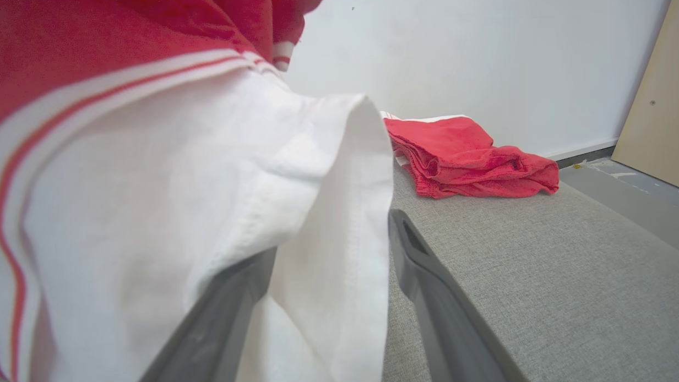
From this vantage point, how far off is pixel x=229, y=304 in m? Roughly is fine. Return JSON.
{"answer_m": 0.07}

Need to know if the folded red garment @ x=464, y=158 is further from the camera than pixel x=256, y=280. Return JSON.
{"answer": true}

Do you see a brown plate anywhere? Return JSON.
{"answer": false}

